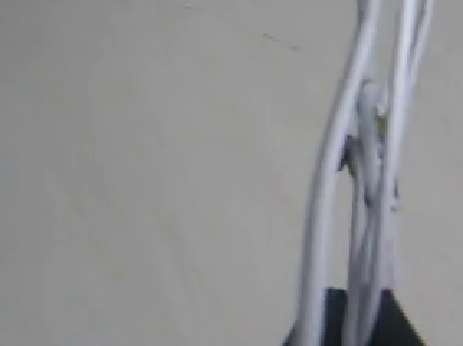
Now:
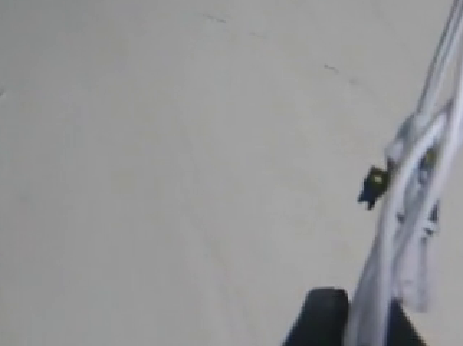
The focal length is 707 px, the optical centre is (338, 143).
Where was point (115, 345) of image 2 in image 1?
[74, 337]
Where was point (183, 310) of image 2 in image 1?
[140, 295]
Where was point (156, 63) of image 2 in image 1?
[89, 47]
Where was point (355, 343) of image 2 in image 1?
on the gripper
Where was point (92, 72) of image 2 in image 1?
[23, 62]
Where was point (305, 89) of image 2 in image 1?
[246, 58]
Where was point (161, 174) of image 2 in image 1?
[105, 160]
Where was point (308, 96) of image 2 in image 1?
[250, 66]
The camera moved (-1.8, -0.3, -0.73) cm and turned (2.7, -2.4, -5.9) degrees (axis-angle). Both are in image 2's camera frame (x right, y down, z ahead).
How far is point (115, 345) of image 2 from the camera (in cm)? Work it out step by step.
Match in image 1: (74, 337)
Lens distortion: small
Corrected for the turn = (74, 337) rotated by (-2.7, 2.4, 5.9) degrees = (84, 343)
Parallax in x = 84 - 115 = -31 px
Pixels from centre = 84 - 338 = -254 px
Depth = (focal length × move right - pixels from centre × move ahead) / parallax = (707 × (-1.8) - (-254) × (-0.73)) / (-31) = (-1272.6 - 185.42) / (-31) = -1458.02 / (-31) = 47.0 cm
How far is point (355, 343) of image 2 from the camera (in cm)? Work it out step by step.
Match in image 1: it moves with the camera, so can't triangulate
Depth ≈ 9.9 cm
